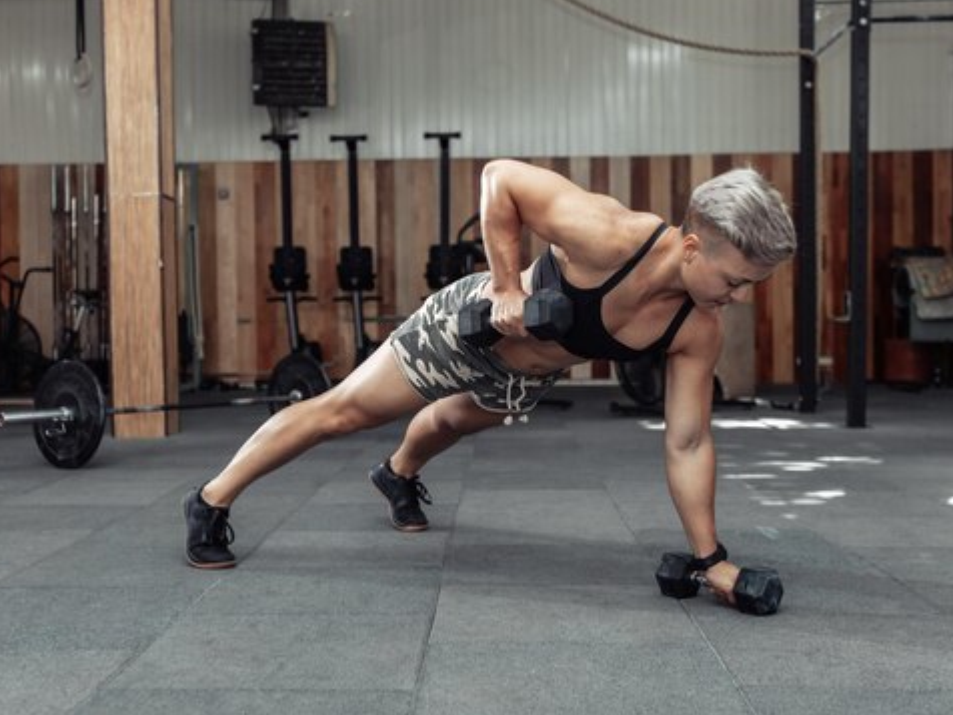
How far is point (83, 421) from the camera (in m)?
4.043
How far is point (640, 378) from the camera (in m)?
6.211
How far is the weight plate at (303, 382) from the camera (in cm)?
514.5
